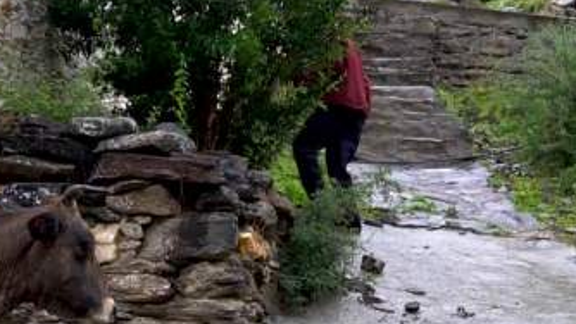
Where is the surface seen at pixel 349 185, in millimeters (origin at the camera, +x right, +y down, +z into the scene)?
(532, 204, 10347)

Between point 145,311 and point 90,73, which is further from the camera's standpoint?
point 90,73

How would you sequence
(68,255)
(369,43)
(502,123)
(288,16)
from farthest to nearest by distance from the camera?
1. (369,43)
2. (502,123)
3. (288,16)
4. (68,255)

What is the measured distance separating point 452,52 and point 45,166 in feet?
35.7

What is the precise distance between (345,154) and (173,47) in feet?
7.39

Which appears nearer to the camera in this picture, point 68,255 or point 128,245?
point 68,255

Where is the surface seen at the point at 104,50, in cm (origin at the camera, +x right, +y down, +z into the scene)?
(-146, -89, 941)

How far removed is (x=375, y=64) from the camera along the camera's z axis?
18.0 meters

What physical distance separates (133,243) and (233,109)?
1.94 meters

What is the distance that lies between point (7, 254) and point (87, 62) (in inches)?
164

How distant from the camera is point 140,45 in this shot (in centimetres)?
909

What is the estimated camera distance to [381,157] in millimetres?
14516

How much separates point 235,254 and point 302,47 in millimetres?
2237

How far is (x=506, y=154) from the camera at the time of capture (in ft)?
47.9

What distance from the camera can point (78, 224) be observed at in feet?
20.2

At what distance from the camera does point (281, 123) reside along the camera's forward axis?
31.9 feet

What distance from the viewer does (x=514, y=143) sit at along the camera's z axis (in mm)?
14943

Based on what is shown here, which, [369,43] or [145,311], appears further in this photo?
[369,43]

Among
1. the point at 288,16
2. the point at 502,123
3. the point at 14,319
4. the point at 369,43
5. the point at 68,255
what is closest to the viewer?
the point at 68,255

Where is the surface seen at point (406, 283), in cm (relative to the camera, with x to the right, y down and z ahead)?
(98, 101, 983)

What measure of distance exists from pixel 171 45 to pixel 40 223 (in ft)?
10.1

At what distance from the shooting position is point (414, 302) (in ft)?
30.5

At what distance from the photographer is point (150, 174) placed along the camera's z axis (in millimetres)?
7945
